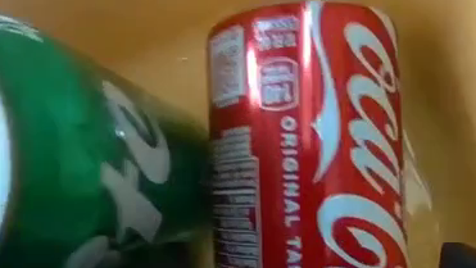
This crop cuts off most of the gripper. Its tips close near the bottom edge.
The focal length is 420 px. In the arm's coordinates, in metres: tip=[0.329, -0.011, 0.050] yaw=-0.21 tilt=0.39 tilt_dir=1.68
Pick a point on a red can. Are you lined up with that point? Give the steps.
Red can: at (312, 199)
Spot straight below the gripper: (321, 261)
Error right in the picture ≈ -0.001 m
Error up in the picture ≈ 0.016 m
Picture right, in the arm's axes = (cos(yaw), sin(yaw)) = (cos(-0.21), sin(-0.21)) = (0.978, -0.208)
Picture up, in the arm's axes = (-sin(yaw), cos(yaw)) = (0.208, 0.978)
Move = error right * picture right + error up * picture up = -0.001 * (0.978, -0.208) + 0.016 * (0.208, 0.978) = (0.002, 0.016) m
Goal = tip + move = (0.329, -0.011) + (0.002, 0.016) = (0.331, 0.005) m
Distance to move = sqrt(0.002^2 + 0.016^2) = 0.016 m
Lined up (within 0.02 m)? 0.016 < 0.02, so yes
